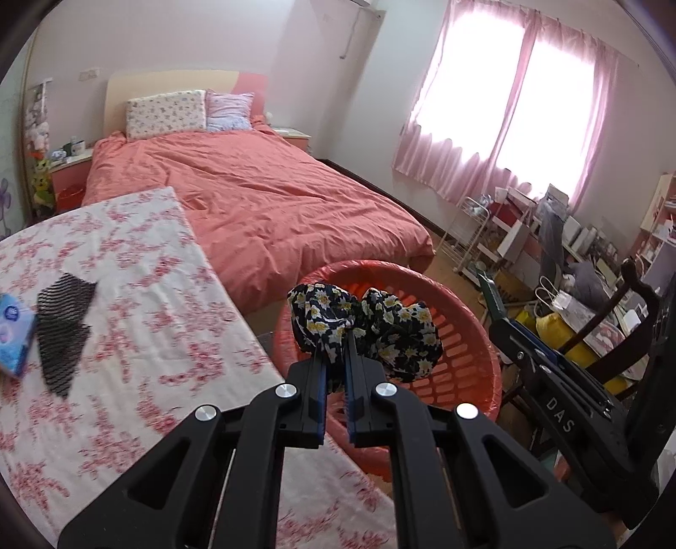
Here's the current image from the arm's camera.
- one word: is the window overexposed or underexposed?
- Overexposed
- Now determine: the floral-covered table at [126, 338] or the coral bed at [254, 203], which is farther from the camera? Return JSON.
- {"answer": "coral bed"}
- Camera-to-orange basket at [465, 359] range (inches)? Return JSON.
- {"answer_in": 13.1}
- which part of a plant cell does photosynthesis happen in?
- the chloroplasts
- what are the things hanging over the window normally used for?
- blocking light and giving privacy
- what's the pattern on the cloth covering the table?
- It has reddish-pink floral prints on a white background.
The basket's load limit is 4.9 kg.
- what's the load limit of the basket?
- The basket's load limit is 4.9 kg.
